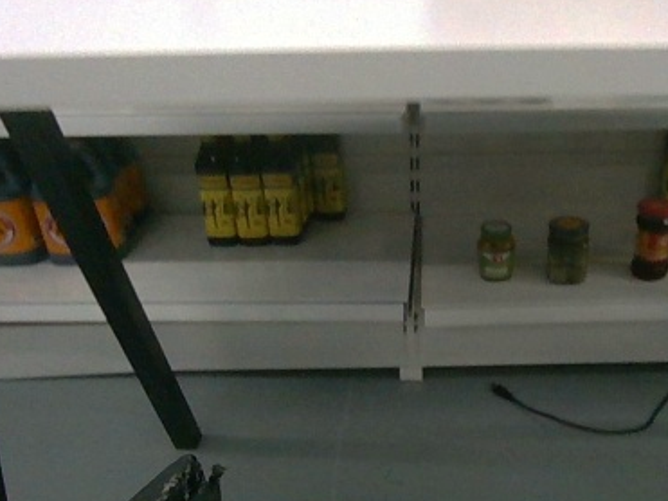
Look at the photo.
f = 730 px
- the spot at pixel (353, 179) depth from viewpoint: 61.8 in
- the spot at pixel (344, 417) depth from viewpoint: 48.4 in
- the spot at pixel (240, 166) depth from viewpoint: 55.1 in
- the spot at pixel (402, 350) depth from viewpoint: 50.2 in
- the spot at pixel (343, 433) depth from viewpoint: 46.9 in
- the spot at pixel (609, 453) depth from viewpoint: 42.9 in
